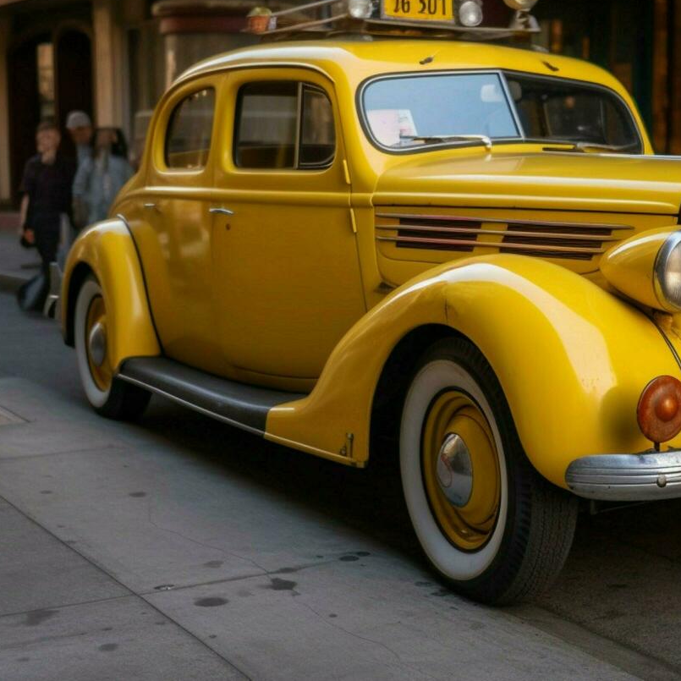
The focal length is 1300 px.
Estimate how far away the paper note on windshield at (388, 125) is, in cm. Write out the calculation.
Opposite edges: (369, 128), (416, 128)
True span ≈ 19.0 cm
Apparent span = 416 - 369 = 47 px
Distance from the camera = focal length · true span / apparent span = 1300 · 19.0 / 47 = 525.5 cm
